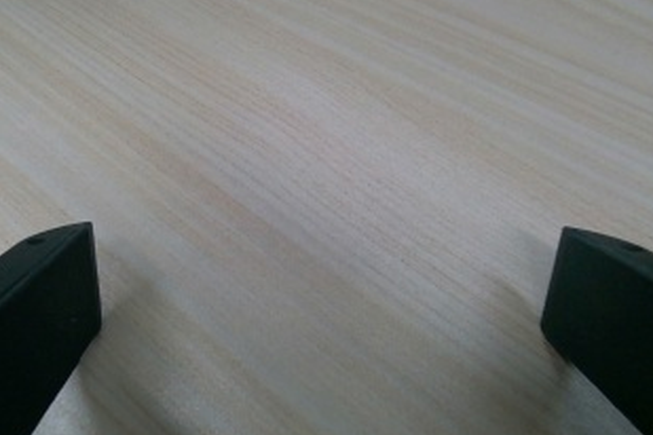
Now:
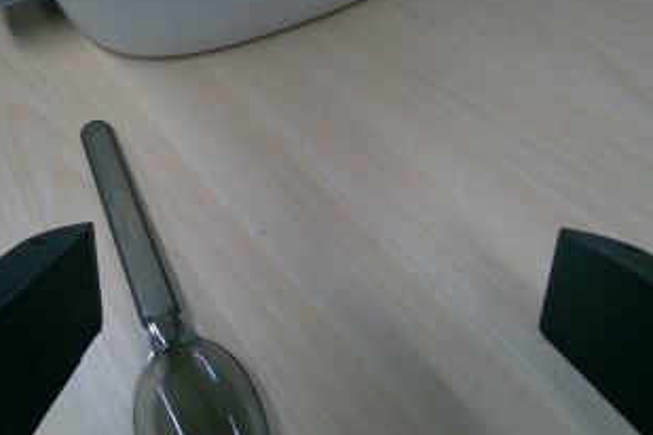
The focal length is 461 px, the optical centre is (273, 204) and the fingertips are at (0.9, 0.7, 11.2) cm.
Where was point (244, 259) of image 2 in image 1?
out of view
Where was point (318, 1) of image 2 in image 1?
out of view
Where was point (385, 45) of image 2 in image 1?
out of view
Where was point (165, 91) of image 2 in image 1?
out of view
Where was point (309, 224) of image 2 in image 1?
[1, 77]
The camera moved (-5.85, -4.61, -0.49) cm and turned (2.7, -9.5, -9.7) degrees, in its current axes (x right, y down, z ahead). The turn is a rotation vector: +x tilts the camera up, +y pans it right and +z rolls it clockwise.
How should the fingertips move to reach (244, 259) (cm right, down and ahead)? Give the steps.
In image 1: out of view, so can't triangulate
Estimated depth ≈ 13.9 cm
Right of the camera = (x − centre x) × depth / focal length = (244 − 273) × 13.9 / 461 = -0.9 cm
Down from the camera = (y − centre y) × depth / focal length = (259 − 204) × 13.9 / 461 = 1.7 cm
Offset = (right, down, depth) − fingertips = (-0.9, 1.7, 13.9) − (0.9, 0.7, 11.2) = (-1.8, 1.0, 2.7) cm
Between the fingers? no
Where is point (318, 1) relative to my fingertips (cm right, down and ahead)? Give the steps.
In image 1: out of view, so can't triangulate
Estimated depth ≈ 18.3 cm
Right of the camera = (x − centre x) × depth / focal length = (318 − 273) × 18.3 / 461 = 1.8 cm
Down from the camera = (y − centre y) × depth / focal length = (1 − 204) × 18.3 / 461 = -8.1 cm
Offset = (right, down, depth) − fingertips = (1.8, -8.1, 18.3) − (0.9, 0.7, 11.2) = (0.9, -8.8, 7.1) cm
Between the fingers? no
